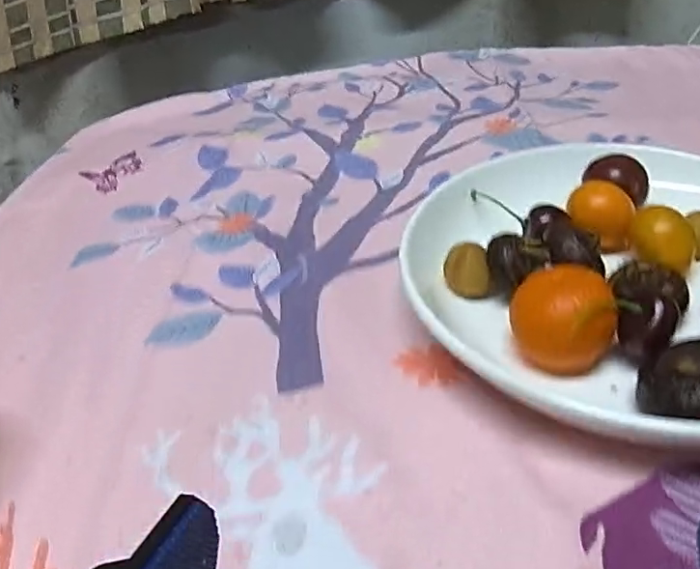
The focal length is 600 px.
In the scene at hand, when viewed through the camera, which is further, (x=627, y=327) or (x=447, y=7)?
(x=447, y=7)

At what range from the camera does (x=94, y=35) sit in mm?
906

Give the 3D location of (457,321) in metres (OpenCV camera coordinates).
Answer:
(0.049, 0.017, 0.271)

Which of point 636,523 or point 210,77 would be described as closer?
point 636,523

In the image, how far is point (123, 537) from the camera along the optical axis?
21.1cm

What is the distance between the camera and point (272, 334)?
0.304m

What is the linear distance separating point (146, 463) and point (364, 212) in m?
0.220

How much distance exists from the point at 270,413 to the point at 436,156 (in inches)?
10.47

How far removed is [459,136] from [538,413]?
0.987 ft

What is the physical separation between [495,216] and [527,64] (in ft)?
1.238

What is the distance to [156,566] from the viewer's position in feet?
0.279

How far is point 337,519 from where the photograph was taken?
20.7 centimetres

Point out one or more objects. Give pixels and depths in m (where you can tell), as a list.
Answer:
- white plate (454, 320)
- desk (367, 494): 0.214 m

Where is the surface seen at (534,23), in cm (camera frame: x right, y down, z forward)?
(33.9, -51.9, 104.6)

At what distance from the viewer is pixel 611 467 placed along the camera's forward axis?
7.81 inches

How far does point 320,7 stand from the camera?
1.038 meters

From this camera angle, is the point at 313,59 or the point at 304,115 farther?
the point at 313,59

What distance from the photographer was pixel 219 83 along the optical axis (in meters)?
1.111
